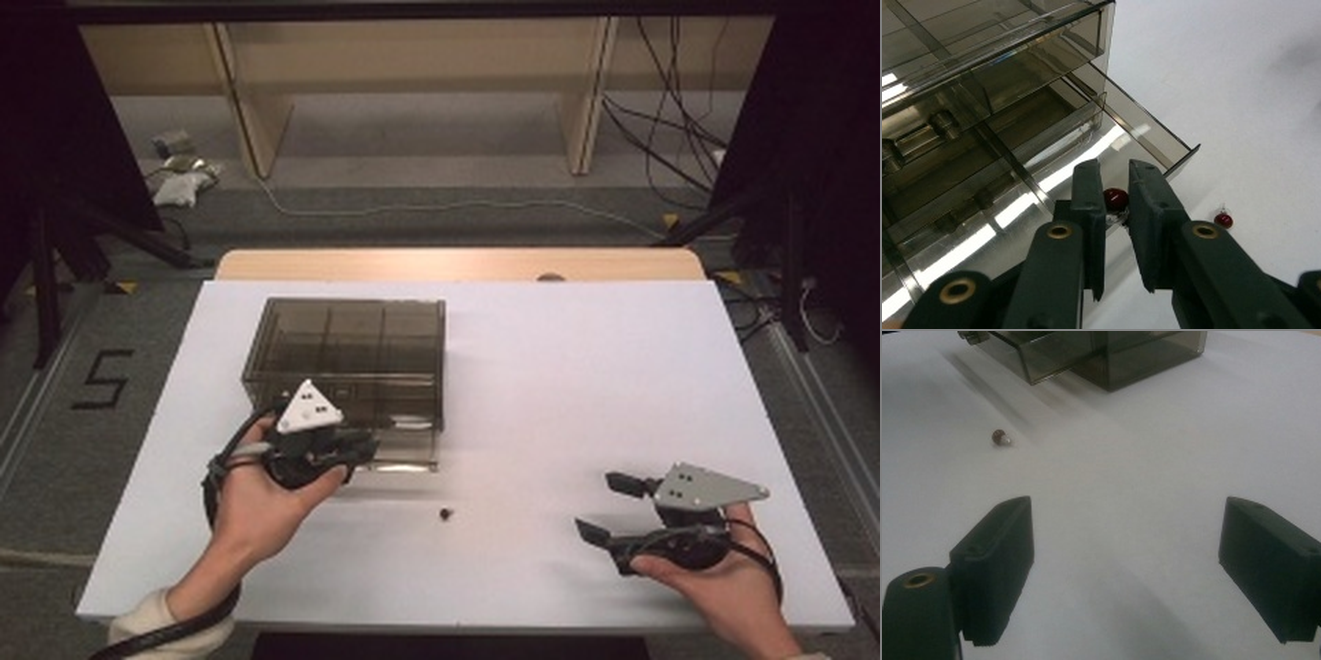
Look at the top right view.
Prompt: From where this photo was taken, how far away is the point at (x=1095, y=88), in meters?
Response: Approximately 0.193 meters.

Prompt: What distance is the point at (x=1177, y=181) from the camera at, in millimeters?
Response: Roughly 220 millimeters from the viewpoint.

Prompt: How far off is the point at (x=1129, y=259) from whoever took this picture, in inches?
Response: About 7.3 inches from the camera.

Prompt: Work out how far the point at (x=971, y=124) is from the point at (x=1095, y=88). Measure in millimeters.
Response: roughly 84 millimeters

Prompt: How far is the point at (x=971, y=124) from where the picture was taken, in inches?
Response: I'd say 5.5 inches.

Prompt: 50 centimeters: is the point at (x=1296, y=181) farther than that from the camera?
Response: no

